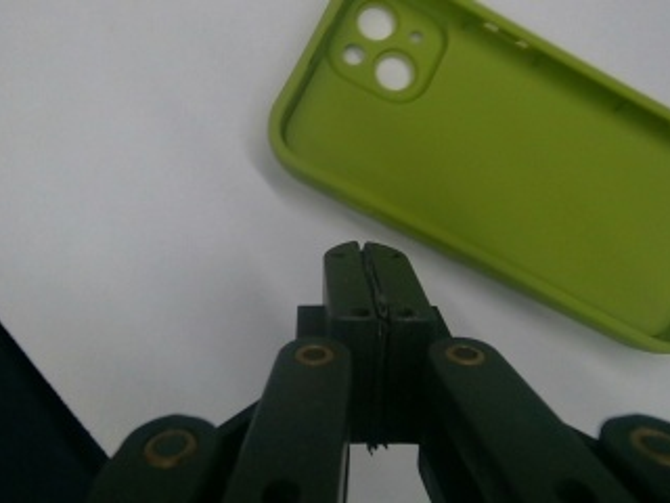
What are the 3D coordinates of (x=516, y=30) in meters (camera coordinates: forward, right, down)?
(0.159, 0.063, -0.077)

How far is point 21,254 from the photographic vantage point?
0.448 feet

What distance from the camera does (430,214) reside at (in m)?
0.15

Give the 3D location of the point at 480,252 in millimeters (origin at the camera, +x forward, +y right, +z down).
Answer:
(149, 47, 0)

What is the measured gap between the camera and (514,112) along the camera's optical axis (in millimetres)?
160

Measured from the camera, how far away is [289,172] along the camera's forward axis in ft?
0.49

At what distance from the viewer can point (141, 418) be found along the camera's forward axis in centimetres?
13.8

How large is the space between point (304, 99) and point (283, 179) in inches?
1.08

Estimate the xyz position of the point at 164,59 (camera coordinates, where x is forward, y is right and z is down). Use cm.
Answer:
(14.7, -5.6, -6.3)

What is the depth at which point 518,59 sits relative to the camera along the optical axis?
0.16m

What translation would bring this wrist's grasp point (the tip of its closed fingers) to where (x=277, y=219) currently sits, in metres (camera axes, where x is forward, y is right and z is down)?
(0.036, -0.024, -0.017)

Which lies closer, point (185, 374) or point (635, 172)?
point (185, 374)

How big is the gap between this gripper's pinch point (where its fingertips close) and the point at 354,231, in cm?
4.1

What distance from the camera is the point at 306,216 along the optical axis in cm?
14.9

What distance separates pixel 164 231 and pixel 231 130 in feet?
0.13

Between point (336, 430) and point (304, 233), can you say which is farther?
point (304, 233)

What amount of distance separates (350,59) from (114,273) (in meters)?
0.10

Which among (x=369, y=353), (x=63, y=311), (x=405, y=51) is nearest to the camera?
(x=369, y=353)

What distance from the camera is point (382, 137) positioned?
0.15 meters

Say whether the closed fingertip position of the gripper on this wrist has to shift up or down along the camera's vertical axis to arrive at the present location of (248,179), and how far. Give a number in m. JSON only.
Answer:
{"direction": "up", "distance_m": 0.030}

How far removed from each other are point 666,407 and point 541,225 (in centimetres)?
7.7

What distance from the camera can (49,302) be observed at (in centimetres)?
13.7

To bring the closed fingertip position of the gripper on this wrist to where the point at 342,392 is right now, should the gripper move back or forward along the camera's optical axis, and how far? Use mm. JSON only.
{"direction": "back", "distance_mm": 51}

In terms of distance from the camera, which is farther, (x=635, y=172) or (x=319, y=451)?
(x=635, y=172)

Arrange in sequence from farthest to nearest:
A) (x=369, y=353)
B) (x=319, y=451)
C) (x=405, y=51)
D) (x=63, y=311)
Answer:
(x=405, y=51), (x=63, y=311), (x=369, y=353), (x=319, y=451)

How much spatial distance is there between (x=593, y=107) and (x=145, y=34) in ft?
0.51
